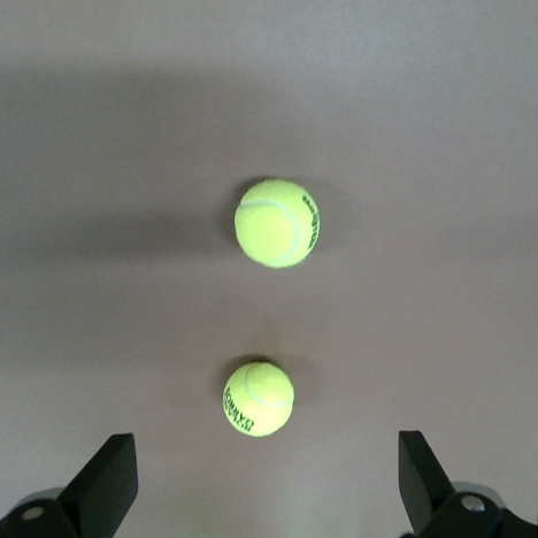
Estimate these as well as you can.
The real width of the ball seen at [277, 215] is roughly 6.4 cm.
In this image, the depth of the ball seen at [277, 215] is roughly 32.6 cm.
